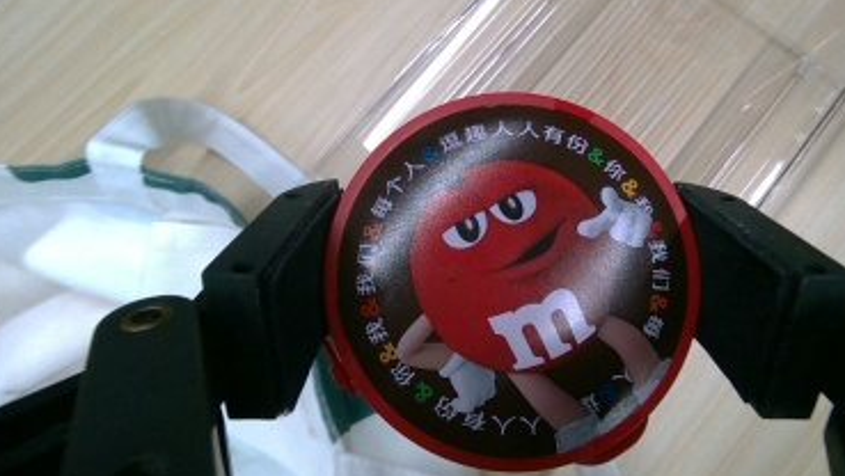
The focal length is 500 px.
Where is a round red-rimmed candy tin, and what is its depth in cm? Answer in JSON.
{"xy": [514, 280], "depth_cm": 8.2}
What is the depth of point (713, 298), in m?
0.09
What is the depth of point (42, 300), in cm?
26.5
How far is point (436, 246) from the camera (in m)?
0.08
